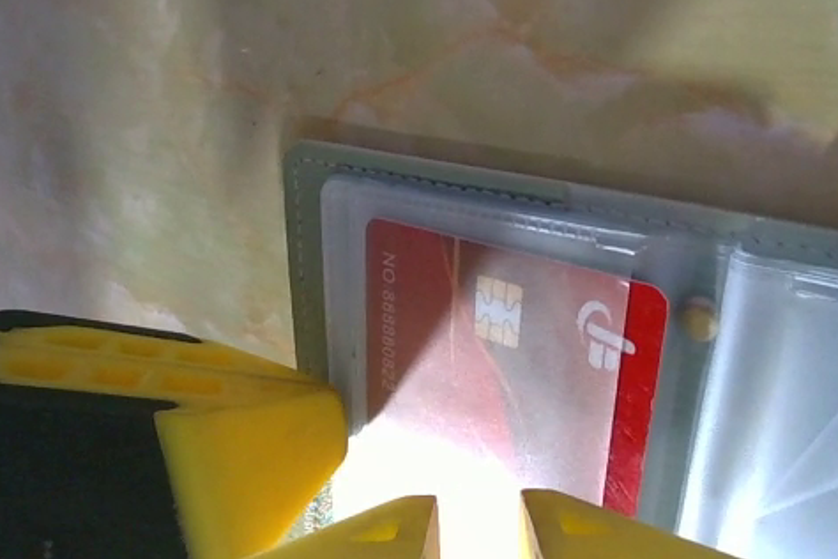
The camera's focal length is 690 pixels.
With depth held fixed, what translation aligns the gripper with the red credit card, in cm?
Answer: To center the red credit card on the tool axis, the gripper moves 0.5 cm right and 0.9 cm up.
